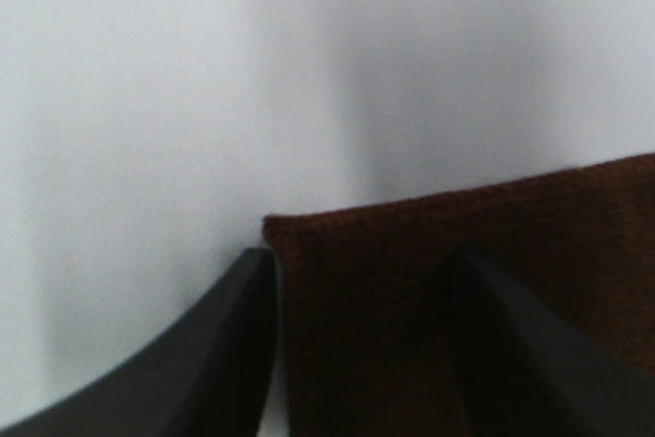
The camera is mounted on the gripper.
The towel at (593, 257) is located 5.2 centimetres from the end effector's fingertips.
